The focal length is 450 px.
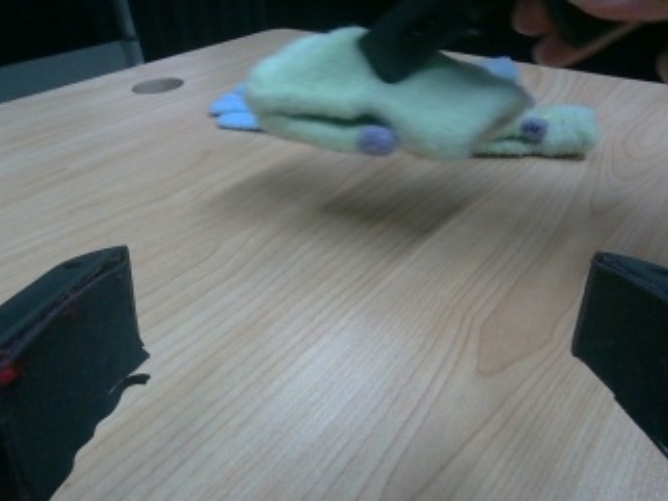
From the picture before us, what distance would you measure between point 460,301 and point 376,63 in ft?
0.329

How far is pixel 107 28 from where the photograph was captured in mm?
1552

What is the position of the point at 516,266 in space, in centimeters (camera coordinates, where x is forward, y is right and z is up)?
(20.3, 8.0, -0.7)

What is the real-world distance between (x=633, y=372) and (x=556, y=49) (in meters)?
0.159

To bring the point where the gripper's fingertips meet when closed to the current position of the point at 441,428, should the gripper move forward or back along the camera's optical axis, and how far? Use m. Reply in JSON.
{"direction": "forward", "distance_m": 0.027}

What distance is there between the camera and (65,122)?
14.09 inches

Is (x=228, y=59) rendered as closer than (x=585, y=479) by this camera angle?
No

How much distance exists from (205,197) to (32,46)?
1.698m

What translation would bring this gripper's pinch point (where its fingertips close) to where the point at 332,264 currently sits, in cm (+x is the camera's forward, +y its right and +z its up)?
(9.3, -0.6, 0.0)

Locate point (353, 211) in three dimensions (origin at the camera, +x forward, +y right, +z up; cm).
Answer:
(24.0, 1.0, 2.0)

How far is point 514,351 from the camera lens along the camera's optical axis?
0.539 feet

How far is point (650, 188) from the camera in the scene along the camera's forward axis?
256mm

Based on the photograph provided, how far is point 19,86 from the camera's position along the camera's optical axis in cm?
139.6

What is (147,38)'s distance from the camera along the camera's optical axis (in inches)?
63.00

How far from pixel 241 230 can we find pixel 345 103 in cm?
8.4

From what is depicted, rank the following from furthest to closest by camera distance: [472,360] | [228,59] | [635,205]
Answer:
1. [228,59]
2. [635,205]
3. [472,360]

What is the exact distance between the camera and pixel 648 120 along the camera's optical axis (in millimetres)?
333

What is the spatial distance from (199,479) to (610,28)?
19.7cm

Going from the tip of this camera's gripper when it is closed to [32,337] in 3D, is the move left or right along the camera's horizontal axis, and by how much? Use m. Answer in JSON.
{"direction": "left", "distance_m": 0.048}

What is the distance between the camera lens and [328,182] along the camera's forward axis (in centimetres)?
26.7

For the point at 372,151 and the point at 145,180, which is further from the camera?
the point at 145,180

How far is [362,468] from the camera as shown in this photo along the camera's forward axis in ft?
0.426

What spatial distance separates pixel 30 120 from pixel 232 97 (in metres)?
0.174

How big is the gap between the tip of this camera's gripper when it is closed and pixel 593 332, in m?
0.052

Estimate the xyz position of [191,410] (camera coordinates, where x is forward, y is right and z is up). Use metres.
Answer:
(0.145, -0.047, -0.052)

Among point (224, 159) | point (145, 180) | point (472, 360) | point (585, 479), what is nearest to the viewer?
point (585, 479)

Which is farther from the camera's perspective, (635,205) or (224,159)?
(224,159)
